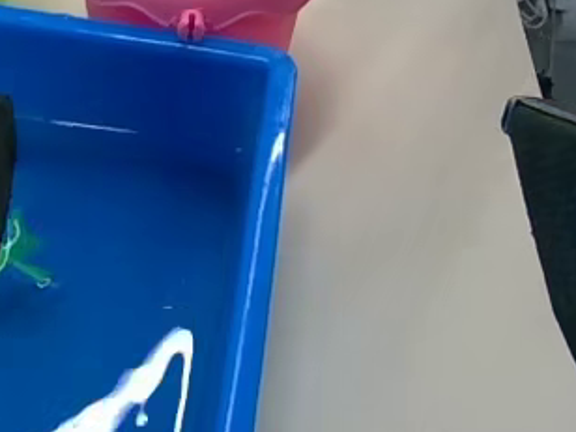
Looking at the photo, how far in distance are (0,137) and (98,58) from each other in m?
0.190

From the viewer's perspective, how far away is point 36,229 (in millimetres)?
289

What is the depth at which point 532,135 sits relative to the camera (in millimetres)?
95

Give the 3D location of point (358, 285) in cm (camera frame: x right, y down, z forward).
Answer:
(2.8, 2.7, 30.7)

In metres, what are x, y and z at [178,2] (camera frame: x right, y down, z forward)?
(-0.041, -0.079, 0.265)

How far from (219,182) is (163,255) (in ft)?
0.125

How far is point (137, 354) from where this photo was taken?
0.259m

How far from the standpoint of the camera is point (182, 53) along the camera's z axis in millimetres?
267

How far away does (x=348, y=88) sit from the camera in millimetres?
388

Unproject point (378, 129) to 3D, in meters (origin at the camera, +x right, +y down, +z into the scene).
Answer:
(0.044, -0.043, 0.371)

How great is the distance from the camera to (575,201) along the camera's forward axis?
86 millimetres

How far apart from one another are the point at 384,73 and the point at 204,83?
153mm

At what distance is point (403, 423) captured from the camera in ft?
0.898

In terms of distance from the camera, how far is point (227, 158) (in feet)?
0.963

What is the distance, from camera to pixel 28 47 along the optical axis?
0.881ft
